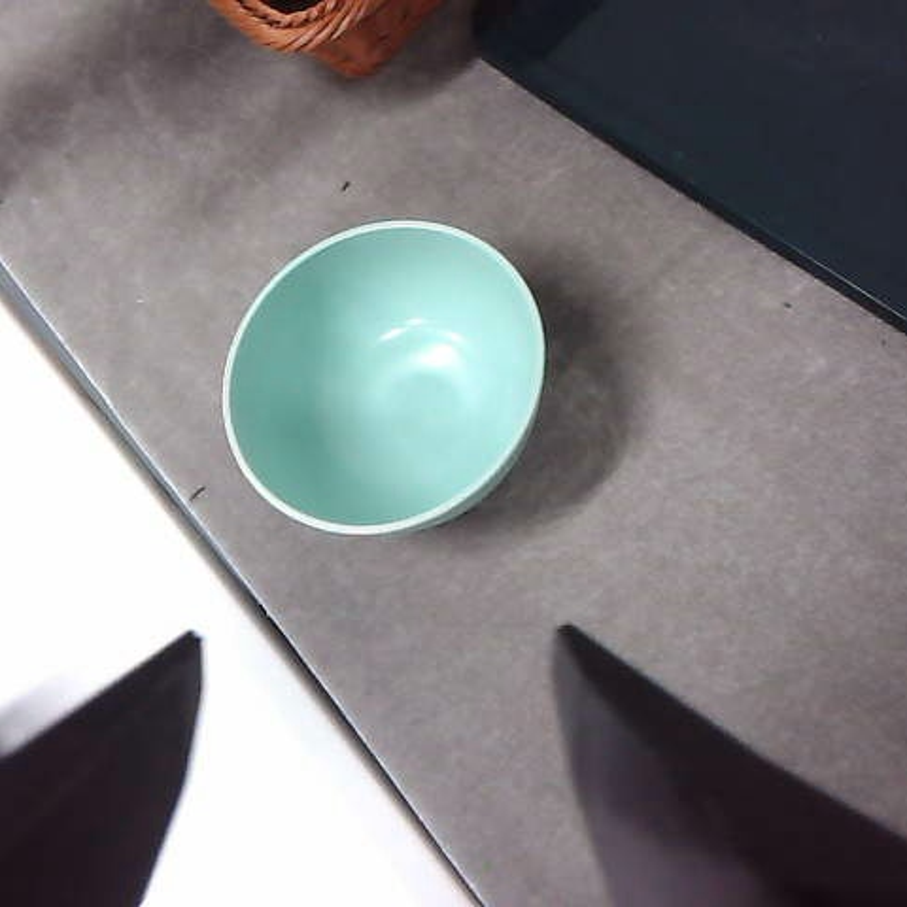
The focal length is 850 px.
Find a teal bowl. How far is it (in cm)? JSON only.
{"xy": [388, 358], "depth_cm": 35.4}
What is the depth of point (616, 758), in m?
0.097
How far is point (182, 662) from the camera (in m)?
0.111
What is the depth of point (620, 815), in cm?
9.7
